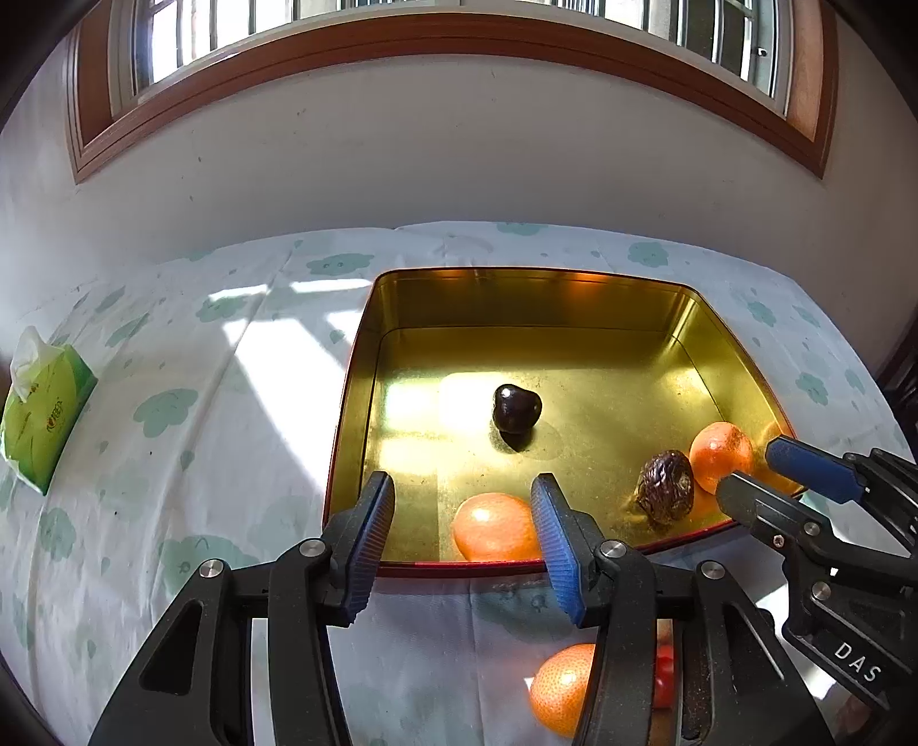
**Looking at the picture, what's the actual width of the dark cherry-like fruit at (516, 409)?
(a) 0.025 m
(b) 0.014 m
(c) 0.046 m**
a

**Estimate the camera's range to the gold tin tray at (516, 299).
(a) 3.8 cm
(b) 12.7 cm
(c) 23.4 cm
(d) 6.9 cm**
c

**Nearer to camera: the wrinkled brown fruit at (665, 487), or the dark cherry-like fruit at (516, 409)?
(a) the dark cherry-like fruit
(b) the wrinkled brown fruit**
b

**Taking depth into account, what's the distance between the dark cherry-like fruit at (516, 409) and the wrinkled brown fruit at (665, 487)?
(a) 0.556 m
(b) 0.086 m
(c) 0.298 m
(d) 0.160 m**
b

